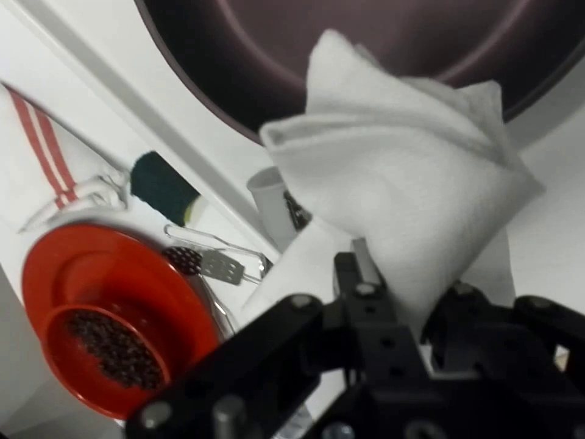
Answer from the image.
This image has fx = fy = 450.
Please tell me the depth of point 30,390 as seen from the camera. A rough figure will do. About 1250 millimeters
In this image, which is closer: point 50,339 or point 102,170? Point 102,170
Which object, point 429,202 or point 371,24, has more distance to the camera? Point 371,24
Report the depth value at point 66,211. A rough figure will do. About 443 millimeters
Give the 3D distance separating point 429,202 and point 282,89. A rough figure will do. About 249 millimeters
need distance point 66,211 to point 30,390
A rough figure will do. About 1063 millimeters
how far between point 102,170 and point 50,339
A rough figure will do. About 227 millimeters
